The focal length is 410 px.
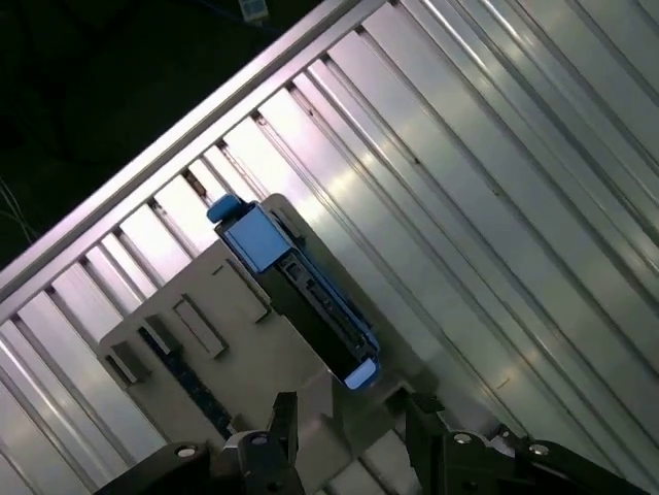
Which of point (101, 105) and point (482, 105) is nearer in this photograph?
point (482, 105)

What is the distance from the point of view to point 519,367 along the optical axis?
353 mm

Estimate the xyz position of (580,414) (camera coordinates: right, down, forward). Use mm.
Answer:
(219, 140, 350)

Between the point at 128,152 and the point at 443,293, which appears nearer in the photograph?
the point at 443,293

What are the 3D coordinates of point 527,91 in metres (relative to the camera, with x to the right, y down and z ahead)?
(0.177, -0.142, 0.358)

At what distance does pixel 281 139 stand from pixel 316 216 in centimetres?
7.5

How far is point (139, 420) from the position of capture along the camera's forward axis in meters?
0.355

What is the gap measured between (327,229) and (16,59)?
1351mm

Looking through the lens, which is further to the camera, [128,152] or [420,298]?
[128,152]

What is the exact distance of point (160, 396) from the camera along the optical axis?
34.8 cm

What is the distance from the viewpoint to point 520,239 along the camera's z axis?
1.163 feet

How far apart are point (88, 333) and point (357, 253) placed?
0.818 ft

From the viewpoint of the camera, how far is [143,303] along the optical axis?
0.351 m

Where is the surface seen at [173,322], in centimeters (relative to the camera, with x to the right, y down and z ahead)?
(-13.0, 5.9, 34.5)

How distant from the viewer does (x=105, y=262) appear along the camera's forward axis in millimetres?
360

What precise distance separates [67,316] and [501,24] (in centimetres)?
46.6

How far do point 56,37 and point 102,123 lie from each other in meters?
0.287

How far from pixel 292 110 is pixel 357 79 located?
0.064m

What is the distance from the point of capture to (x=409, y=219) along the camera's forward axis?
0.358 m

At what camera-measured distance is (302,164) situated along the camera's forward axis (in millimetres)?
361

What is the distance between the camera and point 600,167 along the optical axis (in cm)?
35.5
